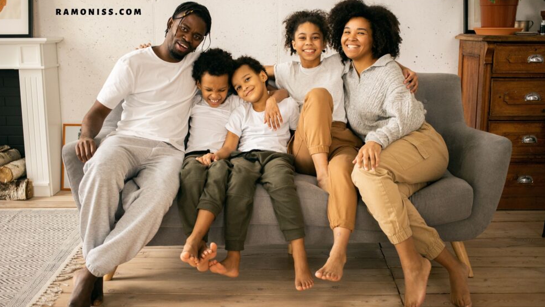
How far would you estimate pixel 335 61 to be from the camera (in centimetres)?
248

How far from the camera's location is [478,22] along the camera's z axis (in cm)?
335

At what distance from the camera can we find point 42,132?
3.34 meters

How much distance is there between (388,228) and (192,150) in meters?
0.96

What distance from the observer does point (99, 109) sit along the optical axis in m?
2.25

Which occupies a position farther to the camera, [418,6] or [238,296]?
[418,6]

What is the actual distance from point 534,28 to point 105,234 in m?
2.93

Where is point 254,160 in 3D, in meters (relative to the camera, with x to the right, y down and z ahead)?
(-0.08, 0.03, 2.21)

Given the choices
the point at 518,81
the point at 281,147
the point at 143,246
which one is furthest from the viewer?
the point at 518,81

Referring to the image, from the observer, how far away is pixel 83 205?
191 cm

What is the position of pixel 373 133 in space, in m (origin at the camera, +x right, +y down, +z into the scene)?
(0.40, -0.08, 2.07)

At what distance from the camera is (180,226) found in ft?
6.65

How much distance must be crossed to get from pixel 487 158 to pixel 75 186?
162cm

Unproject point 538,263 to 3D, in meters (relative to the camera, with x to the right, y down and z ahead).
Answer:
(1.19, 0.49, 2.35)

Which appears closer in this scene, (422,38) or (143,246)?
(143,246)

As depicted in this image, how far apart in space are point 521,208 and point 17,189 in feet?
10.1

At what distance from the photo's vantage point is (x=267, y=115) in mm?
2277

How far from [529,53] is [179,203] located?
2.15 meters

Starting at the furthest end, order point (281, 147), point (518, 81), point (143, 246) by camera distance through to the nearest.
point (518, 81), point (281, 147), point (143, 246)

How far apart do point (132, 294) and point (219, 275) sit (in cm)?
38

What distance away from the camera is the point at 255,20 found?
11.1ft

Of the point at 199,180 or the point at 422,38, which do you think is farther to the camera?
the point at 422,38

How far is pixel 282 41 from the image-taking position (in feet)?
11.1
